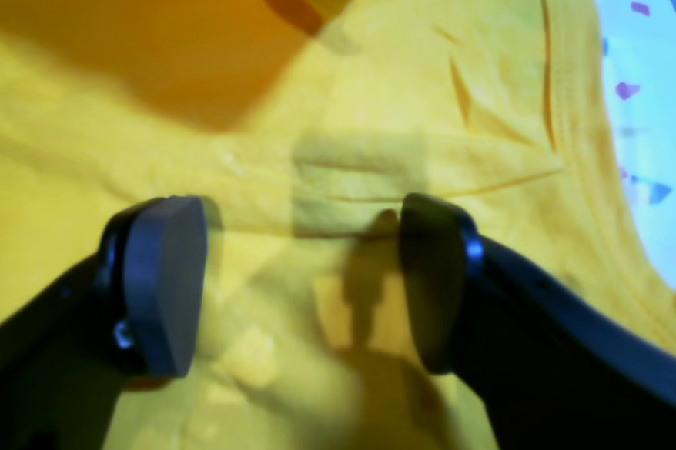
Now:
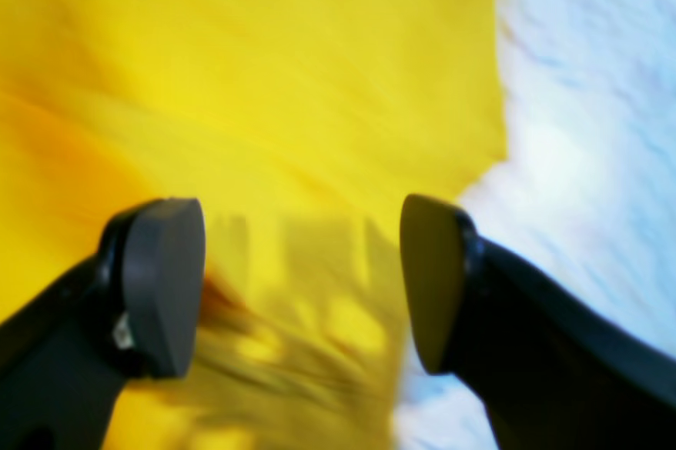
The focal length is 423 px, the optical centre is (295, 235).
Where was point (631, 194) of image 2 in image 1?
out of view
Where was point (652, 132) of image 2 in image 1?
out of view
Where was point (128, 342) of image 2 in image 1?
on the gripper
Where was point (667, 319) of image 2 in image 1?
out of view
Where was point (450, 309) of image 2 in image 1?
on the gripper
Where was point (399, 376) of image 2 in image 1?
out of view
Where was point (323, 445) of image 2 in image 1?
out of view
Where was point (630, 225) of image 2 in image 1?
out of view
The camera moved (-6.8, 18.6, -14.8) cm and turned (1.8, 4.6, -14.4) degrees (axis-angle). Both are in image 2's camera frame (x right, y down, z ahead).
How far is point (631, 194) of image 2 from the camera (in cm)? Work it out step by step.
Match in image 1: out of view, so can't triangulate
Depth ≈ 24.1 cm
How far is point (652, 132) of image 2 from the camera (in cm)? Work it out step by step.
Match in image 1: out of view, so can't triangulate
Depth ≈ 25.2 cm
